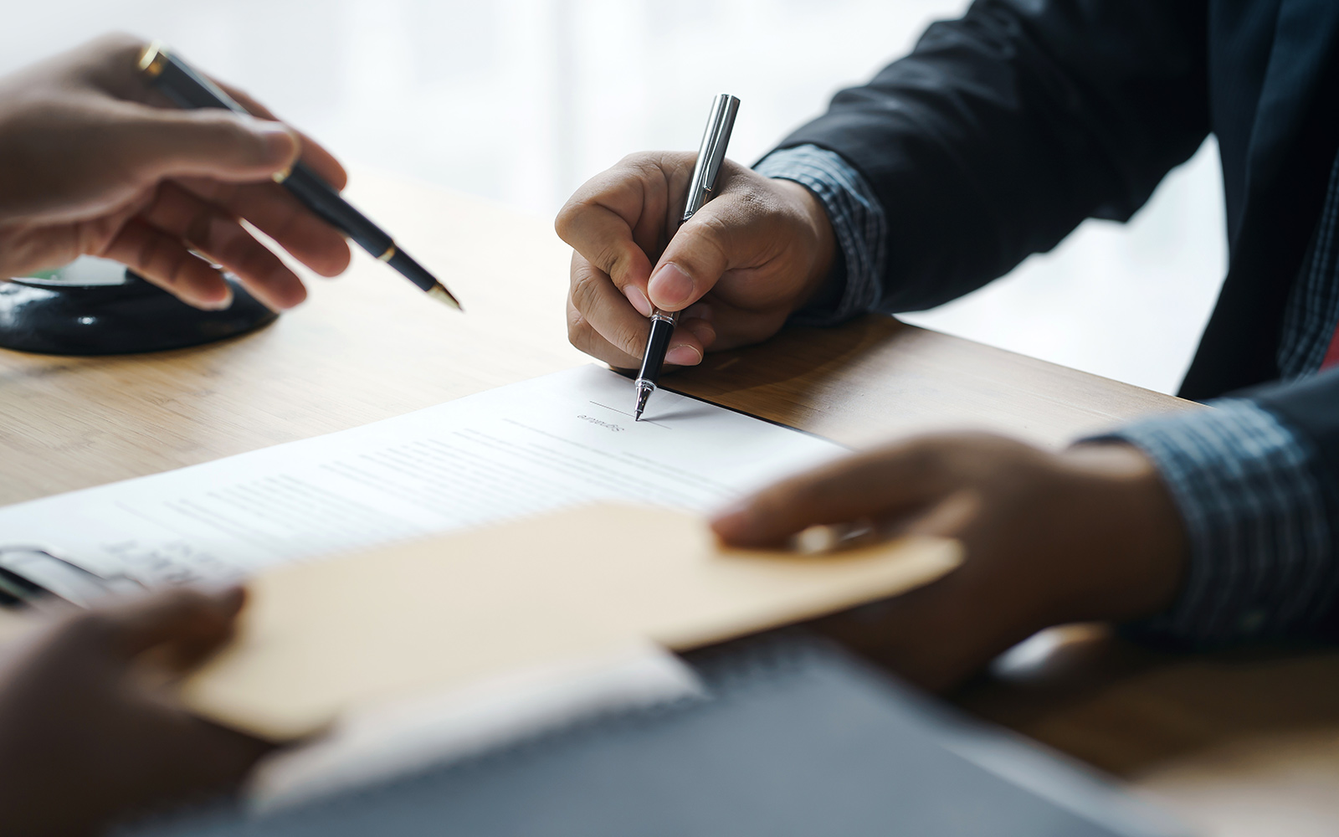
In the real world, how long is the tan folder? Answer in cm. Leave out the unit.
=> 19.6
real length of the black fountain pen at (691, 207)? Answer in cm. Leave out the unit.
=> 13.9
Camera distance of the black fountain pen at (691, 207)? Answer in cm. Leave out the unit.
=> 57.3
